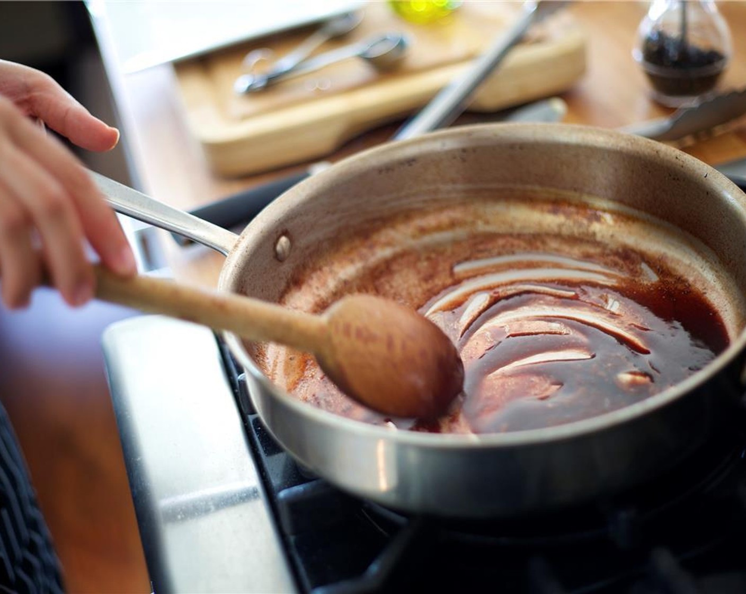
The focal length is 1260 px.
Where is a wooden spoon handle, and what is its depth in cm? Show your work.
Pixel: (215, 310)
Edge pixels: (96, 281), (325, 334)
Size in the image = sqrt((325 - 96)**2 + (334 - 281)**2) = 235 px
Actual size ~ 10.2 cm
Depth = focal length * actual size / size in the image = 1260 * 10.2 / 235 = 54.7 cm
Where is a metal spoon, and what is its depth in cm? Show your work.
Pixel: (362, 49)
Edge pixels: (233, 87), (408, 42)
Size in the image = sqrt((408 - 233)**2 + (87 - 42)**2) = 181 px
Actual size ~ 13.5 cm
Depth = focal length * actual size / size in the image = 1260 * 13.5 / 181 = 94.0 cm
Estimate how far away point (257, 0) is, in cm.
109.9
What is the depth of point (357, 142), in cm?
93.5
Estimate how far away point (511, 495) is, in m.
0.526
